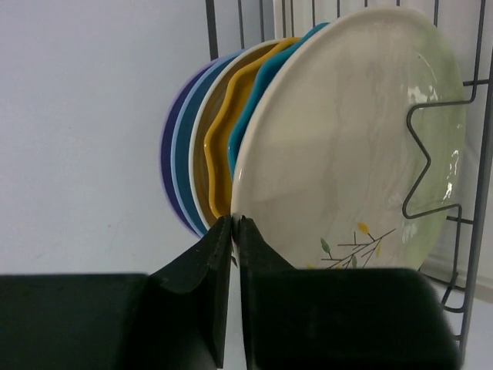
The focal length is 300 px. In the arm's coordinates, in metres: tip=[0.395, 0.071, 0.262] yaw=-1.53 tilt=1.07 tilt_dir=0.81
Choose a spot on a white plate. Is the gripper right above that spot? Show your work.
White plate: pixel (331, 161)
Where the gripper would land: (272, 213)
Error right in the picture ≈ 0.008 m
Error up in the picture ≈ 0.026 m
Picture right, in the arm's axes = (cos(yaw), sin(yaw)) = (cos(-1.53), sin(-1.53)) = (0.041, -0.999)
Picture up, in the arm's axes = (-sin(yaw), cos(yaw)) = (0.999, 0.041)
Move = error right × picture right + error up × picture up = 0.008 × (0.041, -0.999) + 0.026 × (0.999, 0.041) = (0.026, -0.007) m
Goal = tip + move = (0.395, 0.071) + (0.026, -0.007) = (0.421, 0.064) m
Distance to move = √(0.026² + (-0.007)²) = 0.027 m
Lined up (within 0.02 m)? 0.027 ≥ 0.02, so no
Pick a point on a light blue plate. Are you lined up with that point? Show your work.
Light blue plate: pixel (180, 142)
Where the gripper would land: (272, 213)
Error right in the picture ≈ -0.103 m
Error up in the picture ≈ 0.035 m
Picture right, in the arm's axes = (cos(yaw), sin(yaw)) = (cos(-1.53), sin(-1.53)) = (0.041, -0.999)
Picture up, in the arm's axes = (-sin(yaw), cos(yaw)) = (0.999, 0.041)
Move = error right × picture right + error up × picture up = -0.103 × (0.041, -0.999) + 0.035 × (0.999, 0.041) = (0.031, 0.104) m
Goal = tip + move = (0.395, 0.071) + (0.031, 0.104) = (0.426, 0.175) m
Distance to move = √(0.031² + 0.104²) = 0.109 m
Lined up (within 0.02 m)? 0.109 ≥ 0.02, so no
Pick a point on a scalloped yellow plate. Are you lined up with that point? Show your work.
Scalloped yellow plate: pixel (240, 85)
Where the gripper would land: (272, 213)
Error right in the picture ≈ -0.065 m
Error up in the picture ≈ 0.076 m
Picture right, in the arm's axes = (cos(yaw), sin(yaw)) = (cos(-1.53), sin(-1.53)) = (0.041, -0.999)
Picture up, in the arm's axes = (-sin(yaw), cos(yaw)) = (0.999, 0.041)
Move = error right × picture right + error up × picture up = -0.065 × (0.041, -0.999) + 0.076 × (0.999, 0.041) = (0.073, 0.068) m
Goal = tip + move = (0.395, 0.071) + (0.073, 0.068) = (0.468, 0.139) m
Distance to move = √(0.073² + 0.068²) = 0.100 m
Lined up (within 0.02 m)? 0.100 ≥ 0.02, so no
